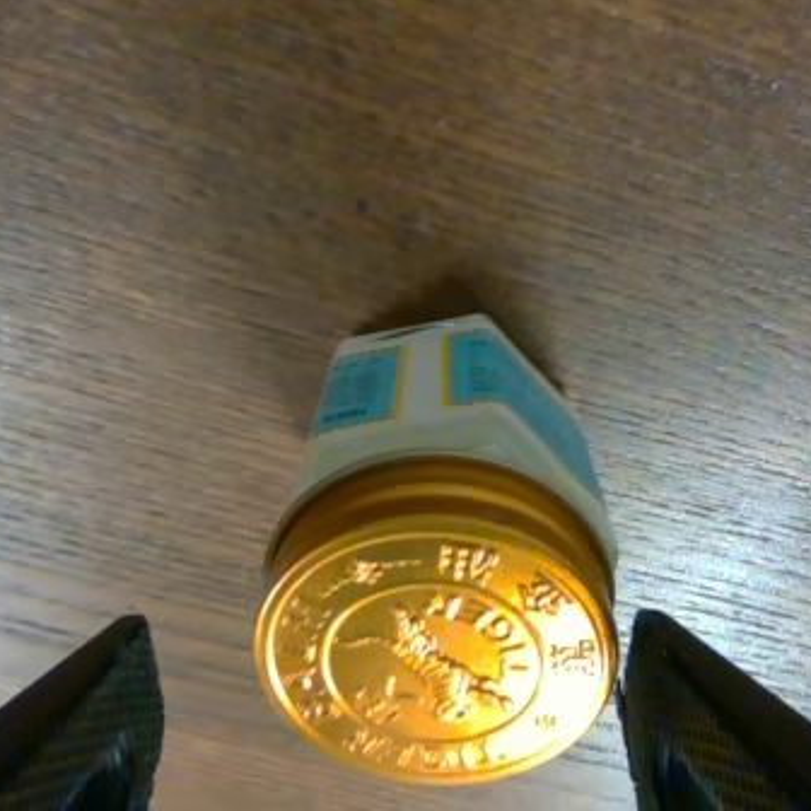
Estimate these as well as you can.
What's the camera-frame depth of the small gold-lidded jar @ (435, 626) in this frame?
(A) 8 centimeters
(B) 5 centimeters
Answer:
(A) 8 centimeters
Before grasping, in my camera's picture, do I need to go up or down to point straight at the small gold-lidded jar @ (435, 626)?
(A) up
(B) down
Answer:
(A) up
